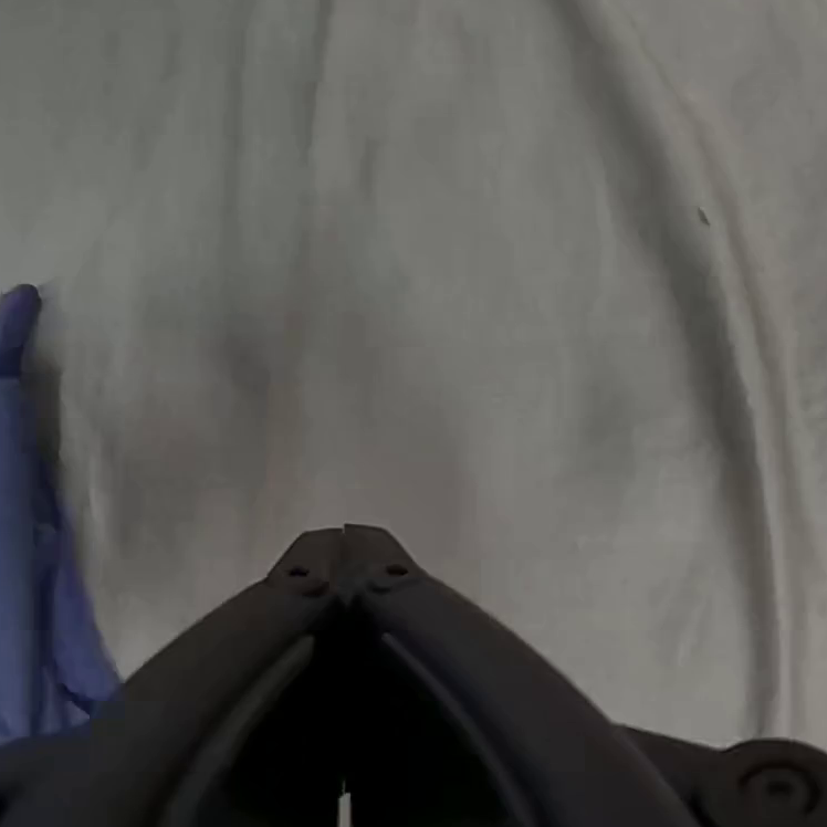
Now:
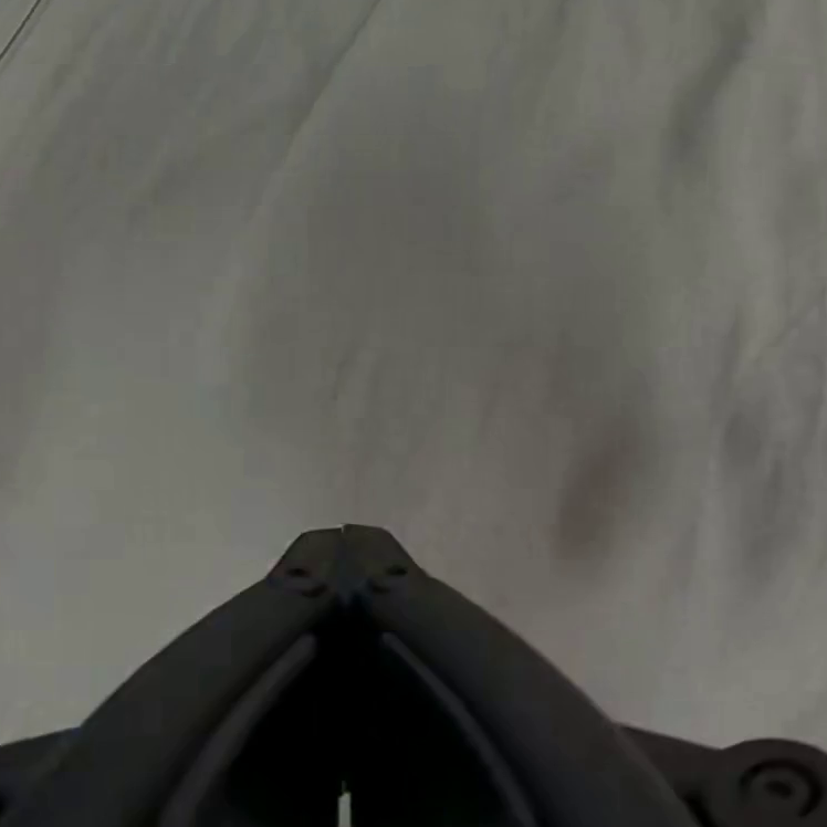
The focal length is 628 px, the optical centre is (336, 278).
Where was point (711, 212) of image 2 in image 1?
[112, 299]
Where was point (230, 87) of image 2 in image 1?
out of view
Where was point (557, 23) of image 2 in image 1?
[51, 192]
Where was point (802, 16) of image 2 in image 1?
[203, 124]
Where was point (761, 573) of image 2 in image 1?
[145, 536]
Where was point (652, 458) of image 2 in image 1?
[75, 471]
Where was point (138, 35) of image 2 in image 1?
out of view
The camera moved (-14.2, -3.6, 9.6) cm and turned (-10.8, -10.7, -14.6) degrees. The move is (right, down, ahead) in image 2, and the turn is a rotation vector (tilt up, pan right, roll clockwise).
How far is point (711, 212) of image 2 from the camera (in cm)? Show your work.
In image 1: (112, 299)
Lens distortion: too large to triangulate
Depth by eye ≈ 15.5 cm
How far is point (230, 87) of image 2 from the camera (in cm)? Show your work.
In image 1: out of view, so can't triangulate
Depth by eye ≈ 25.0 cm
